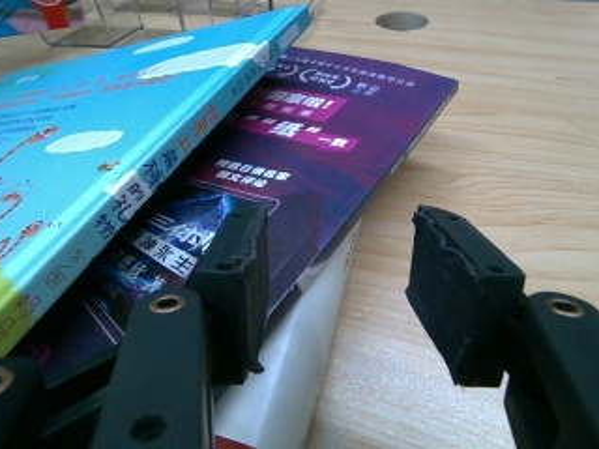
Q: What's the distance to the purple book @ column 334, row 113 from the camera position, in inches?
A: 7.4
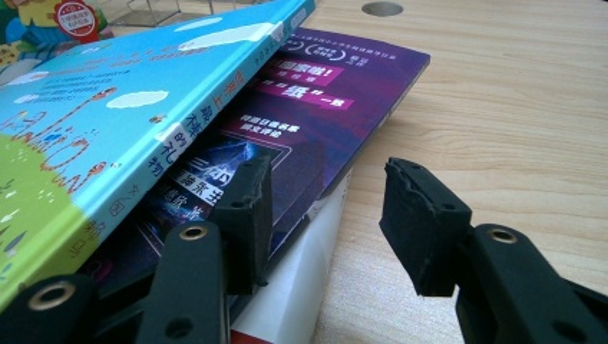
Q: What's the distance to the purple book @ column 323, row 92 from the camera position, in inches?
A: 6.9
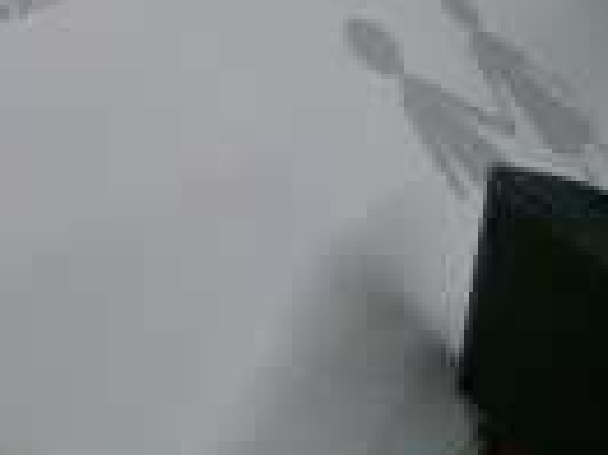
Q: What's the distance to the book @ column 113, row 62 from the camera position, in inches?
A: 3.9
